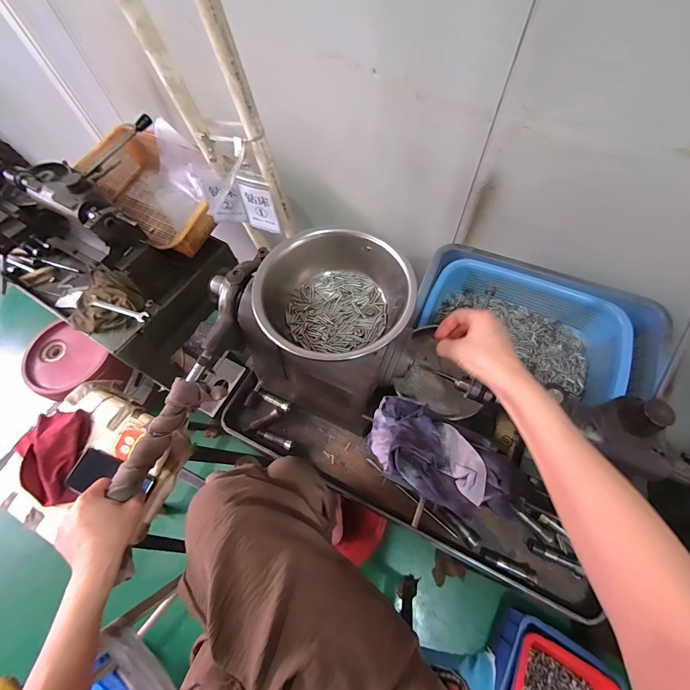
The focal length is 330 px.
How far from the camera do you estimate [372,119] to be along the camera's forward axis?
26.90 inches

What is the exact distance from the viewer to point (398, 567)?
1.08 meters

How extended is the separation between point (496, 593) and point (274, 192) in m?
1.31

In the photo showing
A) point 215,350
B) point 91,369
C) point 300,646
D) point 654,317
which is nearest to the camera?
point 300,646

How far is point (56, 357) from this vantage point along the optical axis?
3.769 ft

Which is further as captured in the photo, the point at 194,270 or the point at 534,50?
the point at 194,270

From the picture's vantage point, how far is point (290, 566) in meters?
0.35

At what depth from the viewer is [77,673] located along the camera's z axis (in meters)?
0.30

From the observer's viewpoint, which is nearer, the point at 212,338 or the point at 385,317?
the point at 385,317

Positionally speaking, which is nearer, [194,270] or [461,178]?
[461,178]

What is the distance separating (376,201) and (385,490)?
0.68 meters

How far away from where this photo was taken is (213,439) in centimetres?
132.7

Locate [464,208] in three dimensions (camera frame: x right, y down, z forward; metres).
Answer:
(0.264, -0.300, 0.721)

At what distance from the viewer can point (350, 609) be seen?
13.95 inches

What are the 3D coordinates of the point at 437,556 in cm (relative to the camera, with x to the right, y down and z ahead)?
(30.9, 70.6, 109.2)

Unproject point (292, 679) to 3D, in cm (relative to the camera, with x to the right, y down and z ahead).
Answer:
(-5.1, 32.3, 31.6)

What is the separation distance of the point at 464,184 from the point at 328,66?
345 millimetres

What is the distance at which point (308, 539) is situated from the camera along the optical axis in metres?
0.40

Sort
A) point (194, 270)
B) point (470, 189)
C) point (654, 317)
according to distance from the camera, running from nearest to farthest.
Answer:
1. point (654, 317)
2. point (470, 189)
3. point (194, 270)

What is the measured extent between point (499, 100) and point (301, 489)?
685 millimetres

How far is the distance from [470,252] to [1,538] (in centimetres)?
180.3

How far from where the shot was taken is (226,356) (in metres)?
0.69

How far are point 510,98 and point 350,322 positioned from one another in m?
0.45
